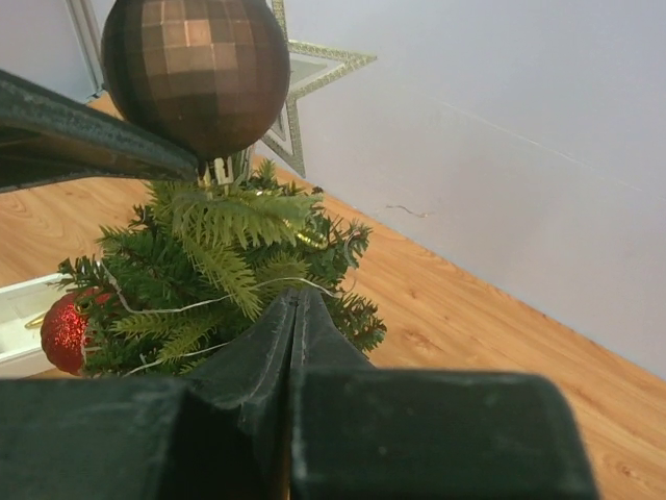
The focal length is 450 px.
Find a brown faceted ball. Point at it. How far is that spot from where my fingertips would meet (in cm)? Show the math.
Where the fingertips would meet: at (294, 301), depth ≈ 14.9 cm
Brown faceted ball: at (196, 54), depth ≈ 10.0 cm
Forward = object depth - fingertip depth = 10.0 - 14.9 = -4.9 cm
Right of the fingertips ≈ -2.0 cm
Down from the fingertips ≈ -6.1 cm
Total distance = sqrt(forward^2 + right^2 + down^2) = sqrt((-4.9)^2 + (-2.0)^2 + (-6.1)^2) = 8.1 cm
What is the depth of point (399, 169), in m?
0.636
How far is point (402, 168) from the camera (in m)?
0.631
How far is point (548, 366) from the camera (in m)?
0.587
